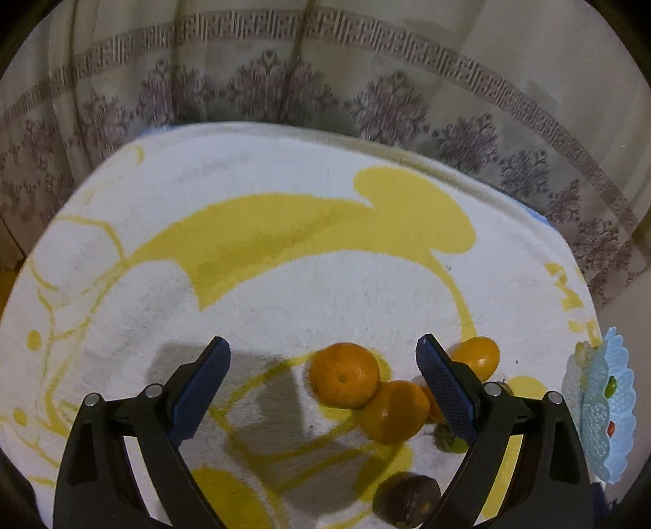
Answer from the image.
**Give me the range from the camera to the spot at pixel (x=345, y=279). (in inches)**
7.3 inches

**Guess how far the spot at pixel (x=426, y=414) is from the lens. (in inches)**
4.6 inches

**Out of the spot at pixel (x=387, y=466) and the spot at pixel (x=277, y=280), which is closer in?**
the spot at pixel (x=387, y=466)

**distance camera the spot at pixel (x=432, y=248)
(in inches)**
8.8 inches

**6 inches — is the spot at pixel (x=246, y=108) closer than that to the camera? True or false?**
false

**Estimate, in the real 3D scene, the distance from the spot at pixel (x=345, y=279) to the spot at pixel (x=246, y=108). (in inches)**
13.0 inches

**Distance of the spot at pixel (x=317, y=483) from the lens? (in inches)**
4.1 inches

